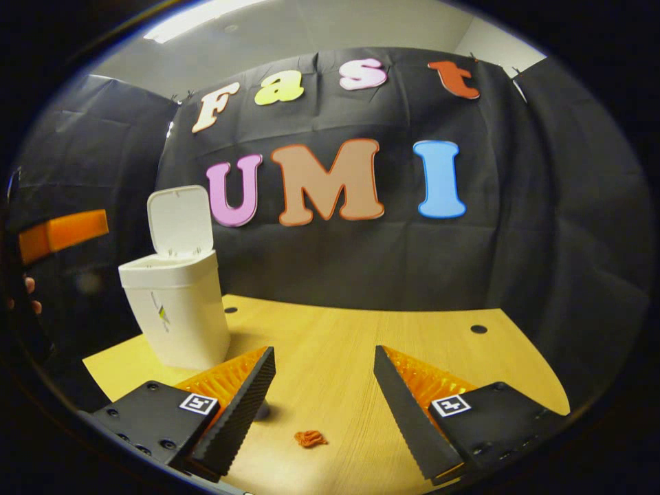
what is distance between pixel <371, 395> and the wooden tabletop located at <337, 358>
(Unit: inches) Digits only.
5.8
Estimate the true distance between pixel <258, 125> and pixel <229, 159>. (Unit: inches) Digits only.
7.7
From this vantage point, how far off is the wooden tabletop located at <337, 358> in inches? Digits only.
17.9
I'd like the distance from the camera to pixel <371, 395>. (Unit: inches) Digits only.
12.6
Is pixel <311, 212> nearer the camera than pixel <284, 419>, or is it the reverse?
pixel <284, 419>
